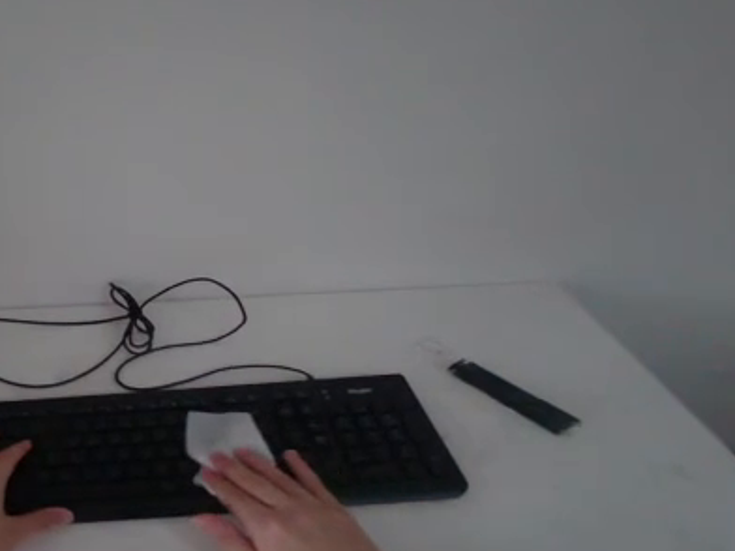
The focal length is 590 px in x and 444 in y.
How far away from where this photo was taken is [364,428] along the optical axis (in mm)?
513

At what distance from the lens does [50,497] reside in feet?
1.243

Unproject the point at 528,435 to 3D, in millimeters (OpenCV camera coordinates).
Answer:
(122, 176, 560)

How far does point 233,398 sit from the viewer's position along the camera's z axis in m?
0.504

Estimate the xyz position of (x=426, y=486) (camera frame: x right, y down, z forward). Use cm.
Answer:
(4.5, 21.3, 48.6)

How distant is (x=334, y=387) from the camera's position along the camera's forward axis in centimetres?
54.5

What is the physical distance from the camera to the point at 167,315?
0.576 metres

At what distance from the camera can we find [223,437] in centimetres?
45.4

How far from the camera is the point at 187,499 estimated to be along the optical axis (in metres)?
0.409

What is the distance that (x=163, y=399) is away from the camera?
1.575ft

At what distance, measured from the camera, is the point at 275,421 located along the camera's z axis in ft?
1.606

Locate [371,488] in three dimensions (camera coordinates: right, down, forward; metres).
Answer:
(0.008, 0.215, 0.471)
